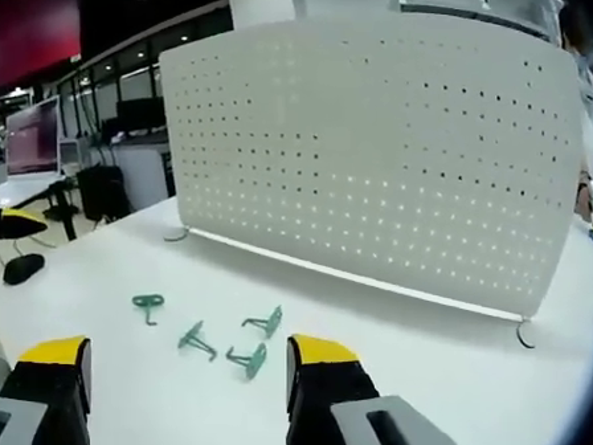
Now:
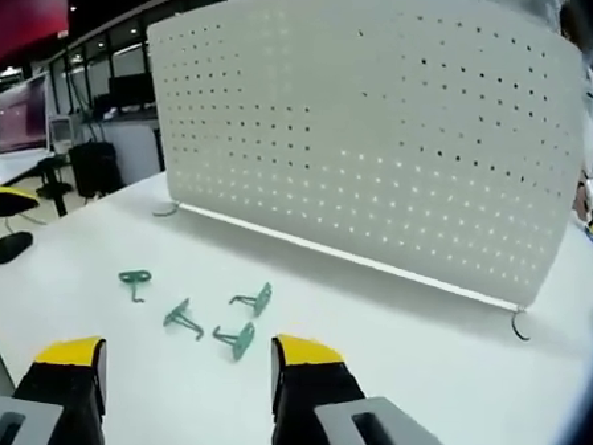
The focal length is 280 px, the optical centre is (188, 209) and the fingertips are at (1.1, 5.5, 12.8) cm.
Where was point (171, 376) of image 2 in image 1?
[185, 396]
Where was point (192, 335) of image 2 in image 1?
[206, 357]
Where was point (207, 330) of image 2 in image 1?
[220, 351]
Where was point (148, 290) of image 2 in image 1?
[162, 314]
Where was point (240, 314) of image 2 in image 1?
[252, 336]
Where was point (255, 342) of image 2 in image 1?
[267, 362]
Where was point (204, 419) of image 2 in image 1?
[218, 436]
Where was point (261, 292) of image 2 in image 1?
[272, 314]
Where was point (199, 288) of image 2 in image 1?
[211, 311]
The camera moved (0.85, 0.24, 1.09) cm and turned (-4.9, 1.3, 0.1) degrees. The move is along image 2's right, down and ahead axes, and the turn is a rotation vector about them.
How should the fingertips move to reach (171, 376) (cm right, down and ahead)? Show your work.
Same point in image 1: (185, 396)
Lens distortion: too large to triangulate
Depth ~ 23.5 cm
Right of the camera ~ -1.6 cm
Down from the camera ~ 16.1 cm
From the fingertips = (right, down, depth) - fingertips = (-1.6, 16.1, 23.5) - (1.1, 5.5, 12.8) = (-2.7, 10.6, 10.7) cm
Is that point where the fingertips would close? no
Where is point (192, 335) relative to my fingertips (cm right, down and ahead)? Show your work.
Same point in image 1: (206, 357)
Lens distortion: too large to triangulate
Depth ~ 28.2 cm
Right of the camera ~ 0.5 cm
Down from the camera ~ 13.7 cm
From the fingertips = (right, down, depth) - fingertips = (0.5, 13.7, 28.2) - (1.1, 5.5, 12.8) = (-0.6, 8.2, 15.4) cm
Is that point where the fingertips would close? no
